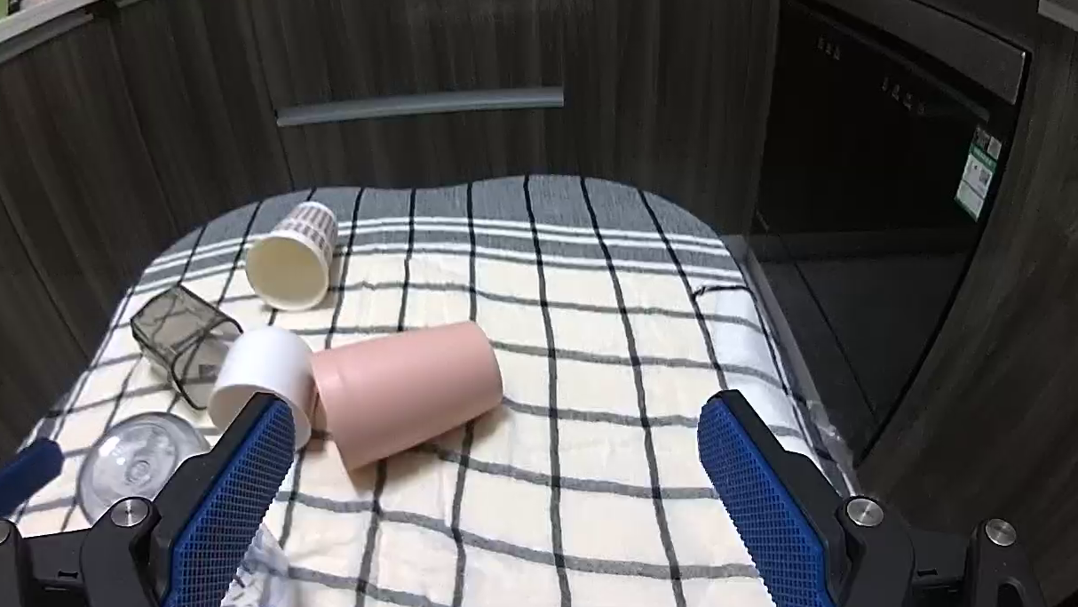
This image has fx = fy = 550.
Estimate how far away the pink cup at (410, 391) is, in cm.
32.3
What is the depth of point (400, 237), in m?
0.530
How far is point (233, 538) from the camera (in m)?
0.080
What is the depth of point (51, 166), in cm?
81.7
